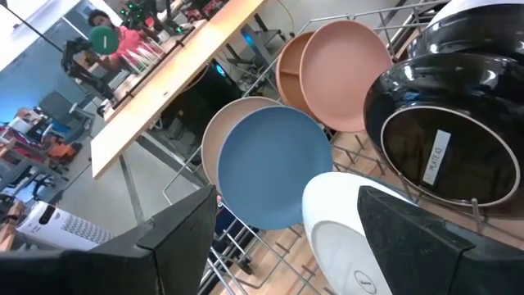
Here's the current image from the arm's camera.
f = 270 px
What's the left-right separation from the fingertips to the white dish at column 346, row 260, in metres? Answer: 0.072 m right
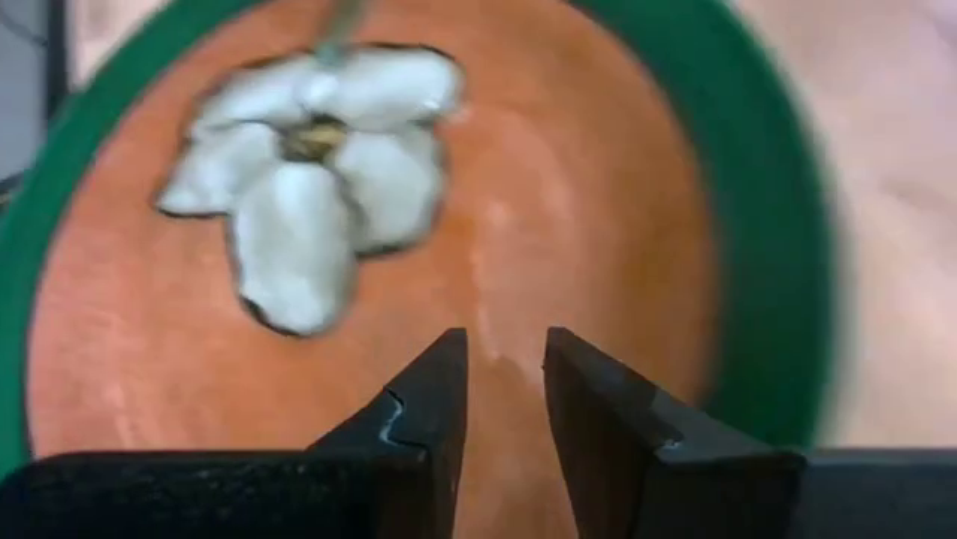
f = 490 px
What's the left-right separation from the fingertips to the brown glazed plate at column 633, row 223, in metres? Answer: 0.035 m right
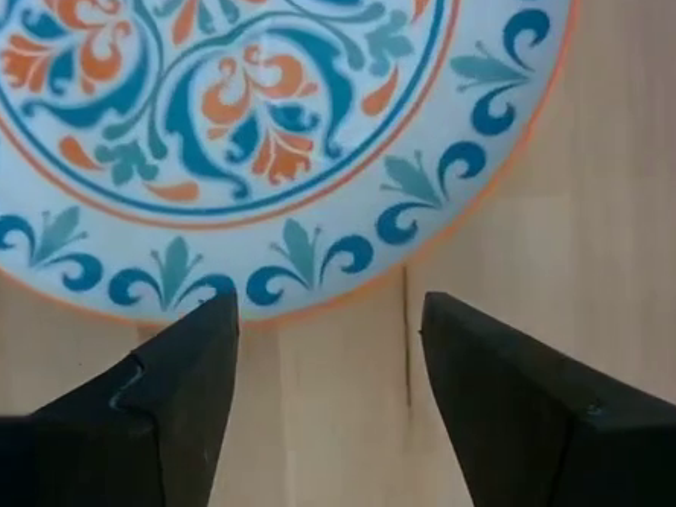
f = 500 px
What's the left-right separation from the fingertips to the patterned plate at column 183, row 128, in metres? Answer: 0.045 m left
